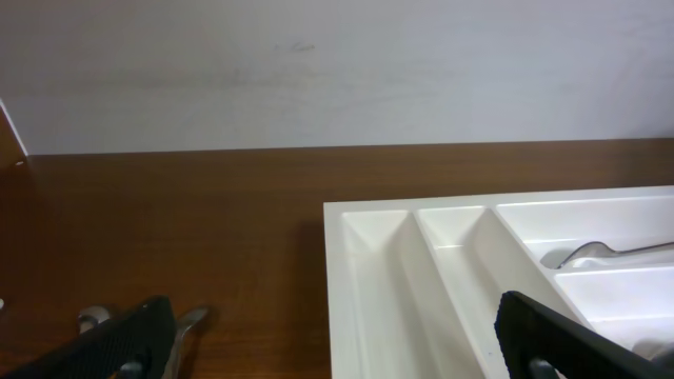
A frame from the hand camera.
> Report the distance the spoon near 595,248 lies ahead of the fingertips along the gripper's heading.
22.6 cm
> Operator check: the spoon near 595,248 left or right of TCP?
right
